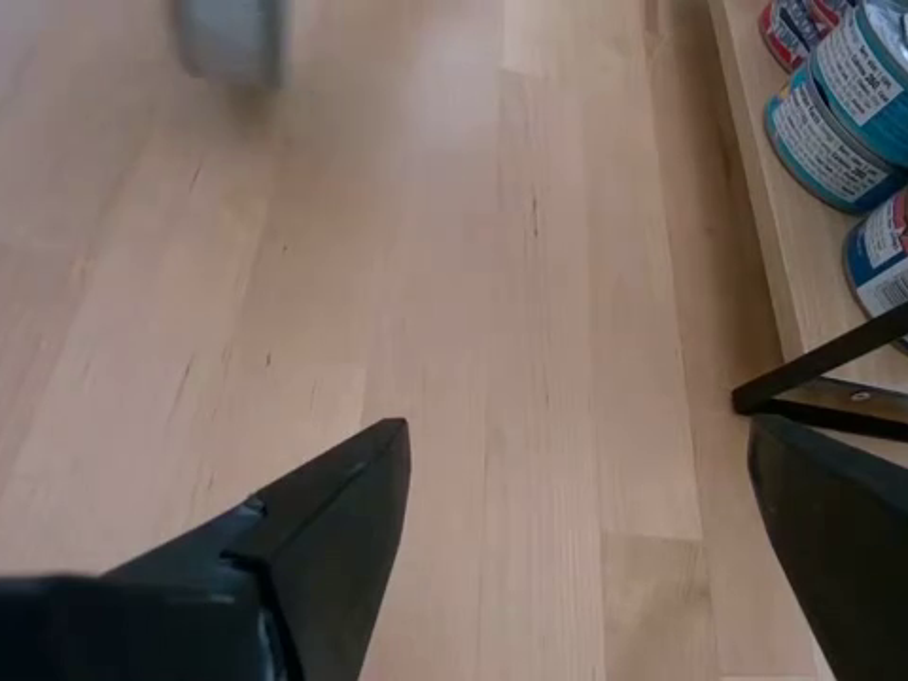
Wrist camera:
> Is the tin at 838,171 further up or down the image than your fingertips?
up
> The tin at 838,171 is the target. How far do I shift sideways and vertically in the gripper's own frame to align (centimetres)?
right by 13.6 centimetres, then up by 2.9 centimetres
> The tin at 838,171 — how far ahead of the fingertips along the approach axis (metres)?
0.199 metres
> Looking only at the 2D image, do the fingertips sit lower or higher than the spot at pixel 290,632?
higher
